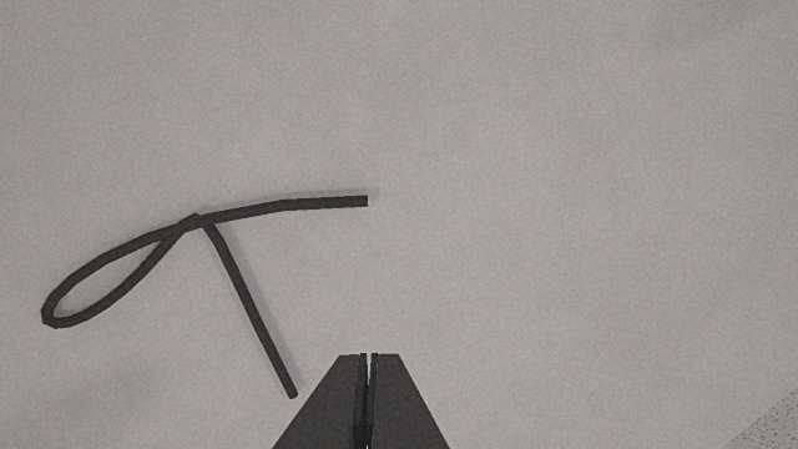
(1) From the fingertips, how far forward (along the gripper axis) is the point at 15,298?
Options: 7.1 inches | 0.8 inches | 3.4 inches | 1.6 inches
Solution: 3.4 inches
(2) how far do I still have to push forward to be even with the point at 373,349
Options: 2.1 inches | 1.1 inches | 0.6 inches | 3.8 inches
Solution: 3.8 inches
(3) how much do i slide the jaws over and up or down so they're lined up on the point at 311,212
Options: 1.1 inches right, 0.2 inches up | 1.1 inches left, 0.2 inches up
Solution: 1.1 inches left, 0.2 inches up
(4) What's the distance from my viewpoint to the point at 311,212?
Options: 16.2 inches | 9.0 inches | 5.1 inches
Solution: 9.0 inches
